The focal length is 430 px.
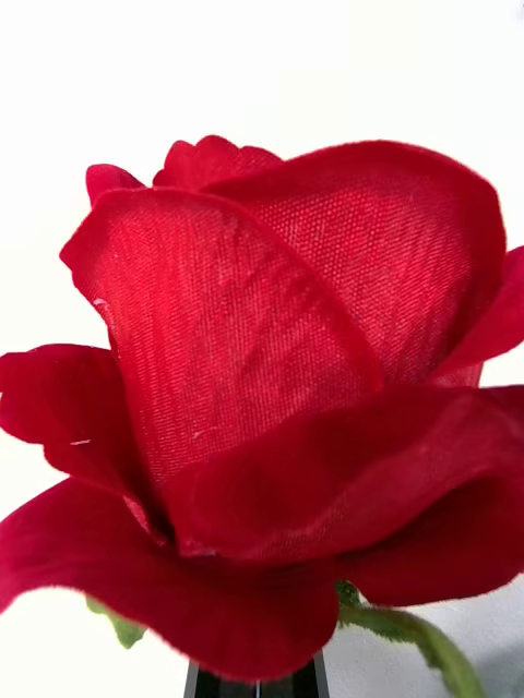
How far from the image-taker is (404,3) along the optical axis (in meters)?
0.185
